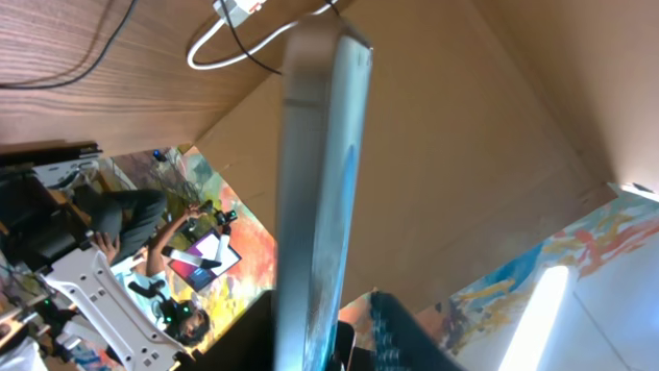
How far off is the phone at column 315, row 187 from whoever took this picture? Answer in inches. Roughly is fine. 2 in
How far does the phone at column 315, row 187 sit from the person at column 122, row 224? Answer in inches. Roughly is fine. 74 in
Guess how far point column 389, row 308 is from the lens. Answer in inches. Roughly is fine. 3 in
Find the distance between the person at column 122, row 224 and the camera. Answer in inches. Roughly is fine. 64 in
